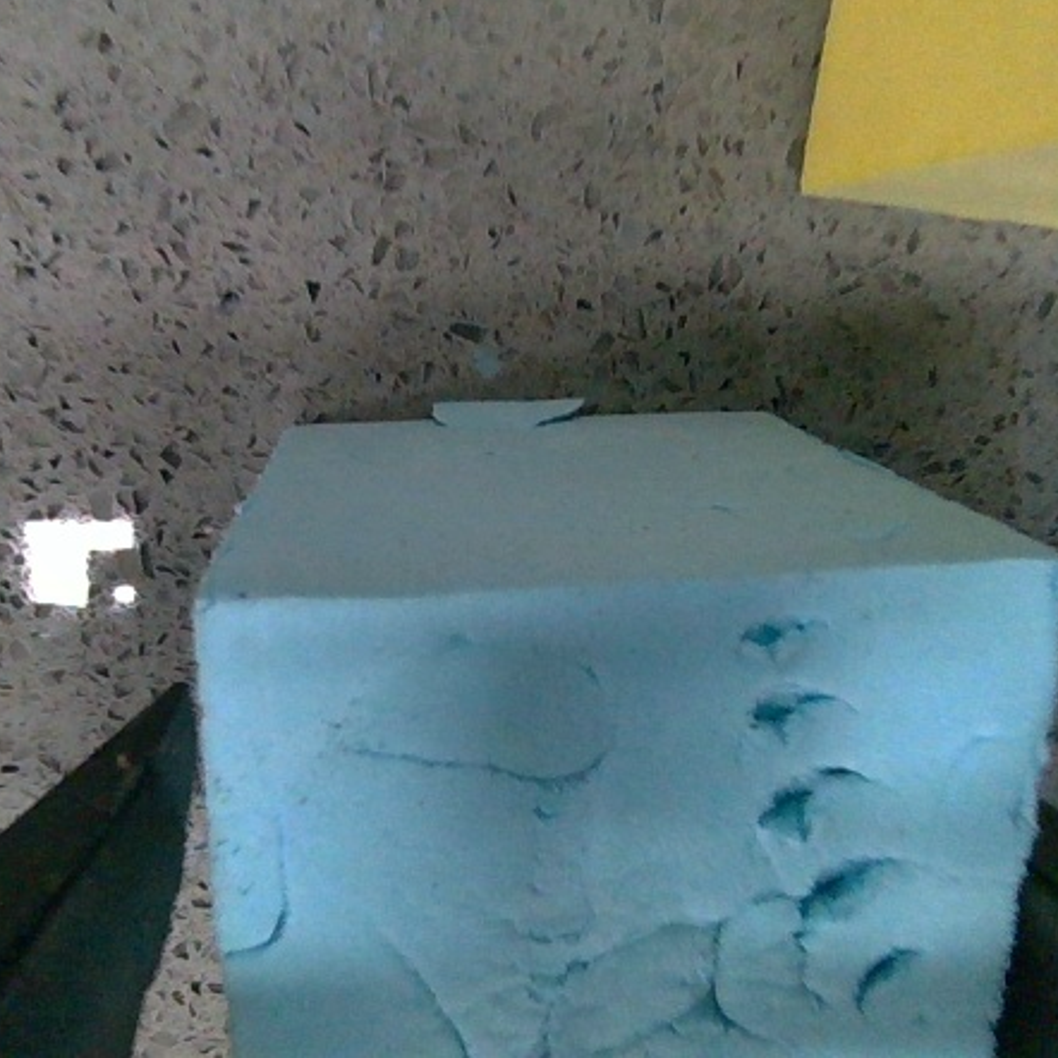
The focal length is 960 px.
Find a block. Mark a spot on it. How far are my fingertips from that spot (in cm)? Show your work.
Where the fingertips would meet: at (497, 709), depth: about 10.0 cm
Block: at (625, 728), depth: about 6.2 cm
Ahead = object depth - fingertip depth = 6.2 - 10.0 = -3.8 cm
Right of the fingertips: about 0.5 cm
Down from the fingertips: about -0.7 cm
Distance = sqrt(ahead^2 + right^2 + down^2) = sqrt((-3.8)^2 + 0.5^2 + (-0.7)^2) = 3.9 cm
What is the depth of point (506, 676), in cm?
6.1
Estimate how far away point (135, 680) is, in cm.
12.2
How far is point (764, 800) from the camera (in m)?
0.06
